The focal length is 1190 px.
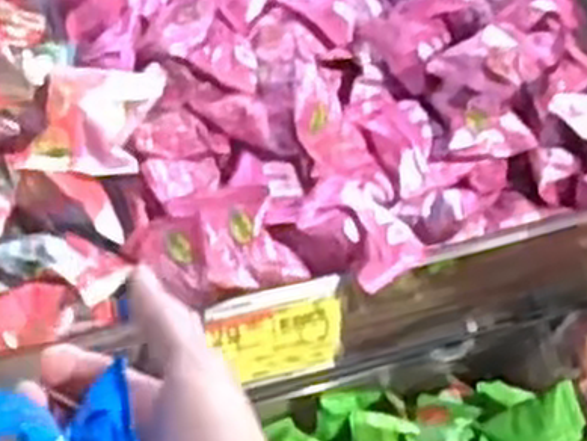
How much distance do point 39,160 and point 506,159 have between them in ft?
0.801

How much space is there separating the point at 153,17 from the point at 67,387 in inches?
10.28

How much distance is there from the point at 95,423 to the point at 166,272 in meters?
0.176

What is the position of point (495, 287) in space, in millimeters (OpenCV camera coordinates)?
(128, 43, 759)

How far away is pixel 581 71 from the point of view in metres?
0.681

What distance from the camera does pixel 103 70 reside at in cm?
57.7

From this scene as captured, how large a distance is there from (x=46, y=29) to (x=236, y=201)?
13.9 centimetres

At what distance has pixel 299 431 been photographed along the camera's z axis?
2.409 ft

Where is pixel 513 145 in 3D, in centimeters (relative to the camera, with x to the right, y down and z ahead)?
(11.3, -3.8, 62.4)

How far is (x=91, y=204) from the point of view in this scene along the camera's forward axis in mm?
541

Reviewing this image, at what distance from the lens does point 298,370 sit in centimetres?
58.8

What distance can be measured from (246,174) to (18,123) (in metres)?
0.114

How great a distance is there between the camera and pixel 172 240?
54.4cm

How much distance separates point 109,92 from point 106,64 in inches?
1.43

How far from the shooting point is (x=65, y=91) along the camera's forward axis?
0.551m

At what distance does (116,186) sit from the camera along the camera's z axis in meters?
0.583

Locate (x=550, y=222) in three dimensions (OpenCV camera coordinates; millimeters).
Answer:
(133, 2, 628)

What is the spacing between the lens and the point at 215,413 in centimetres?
37.5
